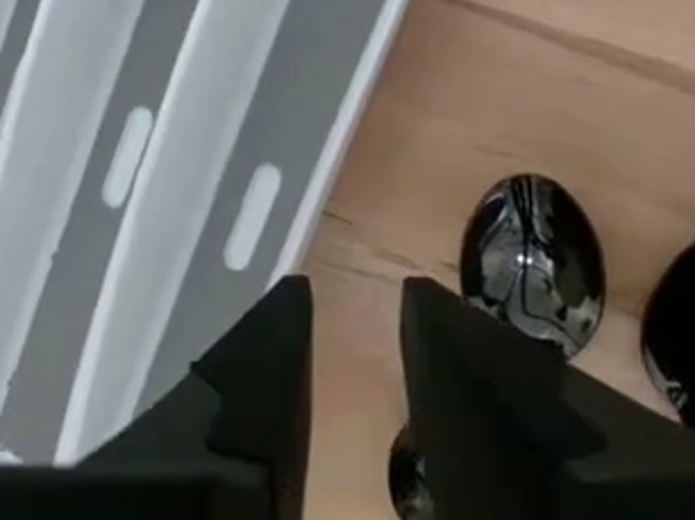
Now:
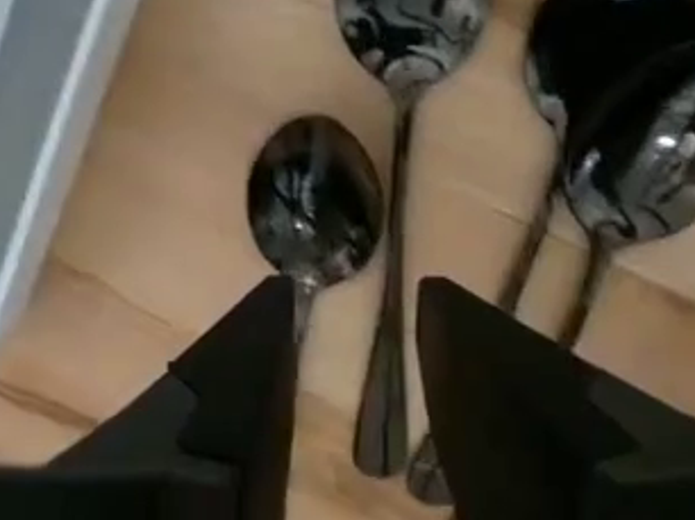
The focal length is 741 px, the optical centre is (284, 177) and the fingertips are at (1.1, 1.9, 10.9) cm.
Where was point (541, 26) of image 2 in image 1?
[655, 323]
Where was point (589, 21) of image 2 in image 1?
out of view
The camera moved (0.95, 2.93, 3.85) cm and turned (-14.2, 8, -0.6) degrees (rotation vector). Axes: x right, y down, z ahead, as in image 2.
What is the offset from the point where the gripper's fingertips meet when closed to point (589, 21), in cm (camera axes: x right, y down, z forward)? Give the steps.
In image 1: out of view, so can't triangulate
Estimated depth ≈ 19.1 cm
Right of the camera = (x - centre x) · depth / focal length = (589 - 284) · 19.1 / 741 = 7.9 cm
Down from the camera = (y - centre y) · depth / focal length = (21 - 177) · 19.1 / 741 = -4.0 cm
Offset = (right, down, depth) - fingertips = (7.9, -4.0, 19.1) - (1.1, 1.9, 10.9) = (6.8, -5.9, 8.2) cm
Between the fingers? no
